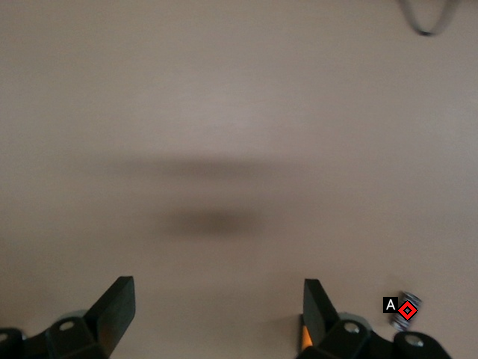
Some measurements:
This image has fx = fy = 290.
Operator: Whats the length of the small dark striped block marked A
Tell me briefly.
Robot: Approximately 0.064 metres.
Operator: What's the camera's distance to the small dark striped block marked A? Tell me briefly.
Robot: Roughly 0.483 metres from the viewpoint.
